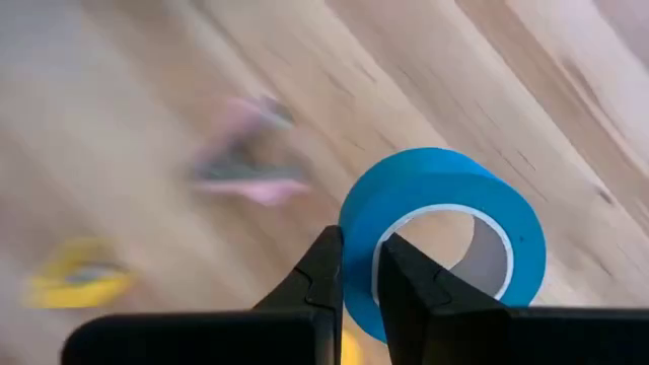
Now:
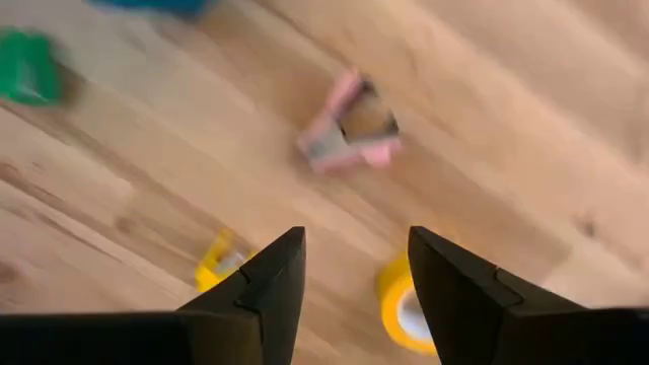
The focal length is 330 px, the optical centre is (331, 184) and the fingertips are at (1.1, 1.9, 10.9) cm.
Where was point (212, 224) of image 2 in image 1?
[78, 231]
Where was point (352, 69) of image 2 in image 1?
[271, 92]
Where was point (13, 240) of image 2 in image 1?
out of view
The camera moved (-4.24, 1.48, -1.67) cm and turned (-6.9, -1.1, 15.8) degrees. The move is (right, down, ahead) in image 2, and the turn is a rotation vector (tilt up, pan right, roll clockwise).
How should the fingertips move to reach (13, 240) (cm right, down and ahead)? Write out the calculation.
Match in image 1: out of view, so can't triangulate
Depth ≈ 22.0 cm
Right of the camera ≈ -21.5 cm
Down from the camera ≈ 3.8 cm
From the fingertips = (right, down, depth) − fingertips = (-21.5, 3.8, 22.0) − (1.1, 1.9, 10.9) = (-22.6, 1.9, 11.1) cm
Would closing now pinch that exact spot? no
